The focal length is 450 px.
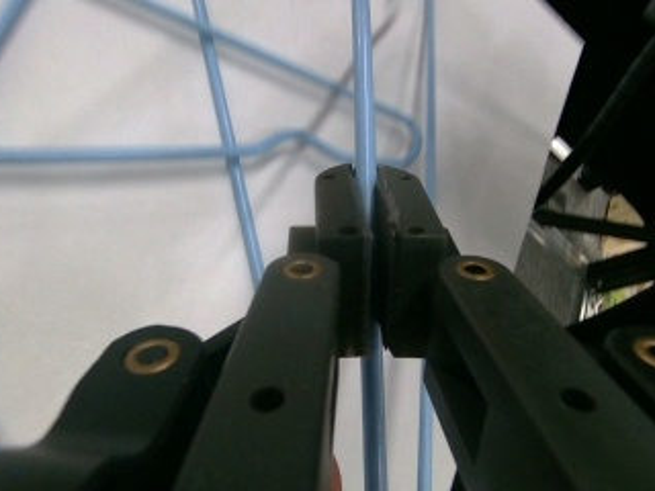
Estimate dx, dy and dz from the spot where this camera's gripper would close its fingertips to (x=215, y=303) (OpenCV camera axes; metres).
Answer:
(-0.046, 0.025, 0.048)

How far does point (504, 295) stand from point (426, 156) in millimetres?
177

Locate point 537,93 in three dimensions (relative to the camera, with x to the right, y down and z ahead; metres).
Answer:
(0.155, -0.112, 0.322)

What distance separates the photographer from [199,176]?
16.9 cm

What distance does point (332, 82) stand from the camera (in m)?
0.222

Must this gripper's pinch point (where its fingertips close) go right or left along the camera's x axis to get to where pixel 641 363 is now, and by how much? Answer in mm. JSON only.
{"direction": "right", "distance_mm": 36}

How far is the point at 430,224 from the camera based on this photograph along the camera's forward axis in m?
0.091

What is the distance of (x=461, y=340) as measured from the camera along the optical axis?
69 mm

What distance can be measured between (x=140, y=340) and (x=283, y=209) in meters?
0.120

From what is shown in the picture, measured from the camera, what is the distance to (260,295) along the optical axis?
7.4 centimetres

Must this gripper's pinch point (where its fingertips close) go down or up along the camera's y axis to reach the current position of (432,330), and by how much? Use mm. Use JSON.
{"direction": "down", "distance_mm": 21}

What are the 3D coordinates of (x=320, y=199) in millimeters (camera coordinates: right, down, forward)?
(-2, -11, 105)

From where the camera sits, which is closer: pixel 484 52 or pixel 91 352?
pixel 91 352

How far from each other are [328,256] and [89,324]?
0.087 meters

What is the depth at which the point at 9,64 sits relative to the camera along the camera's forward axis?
0.489ft

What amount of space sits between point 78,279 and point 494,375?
0.126m

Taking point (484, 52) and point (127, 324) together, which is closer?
point (127, 324)

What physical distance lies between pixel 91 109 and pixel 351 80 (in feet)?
0.411

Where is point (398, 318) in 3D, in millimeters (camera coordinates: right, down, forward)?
(15, 15, 91)

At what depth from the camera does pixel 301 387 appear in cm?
5.5

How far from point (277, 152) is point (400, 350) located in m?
0.122

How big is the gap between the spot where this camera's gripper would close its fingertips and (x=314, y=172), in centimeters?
9.4

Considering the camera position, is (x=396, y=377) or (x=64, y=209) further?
(x=396, y=377)

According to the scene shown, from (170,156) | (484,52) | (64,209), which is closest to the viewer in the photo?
(64,209)

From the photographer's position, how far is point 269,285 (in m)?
0.076

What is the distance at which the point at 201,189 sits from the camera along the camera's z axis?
168 mm

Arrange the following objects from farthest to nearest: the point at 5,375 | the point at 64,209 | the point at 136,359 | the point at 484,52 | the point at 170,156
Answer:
the point at 484,52
the point at 170,156
the point at 64,209
the point at 5,375
the point at 136,359
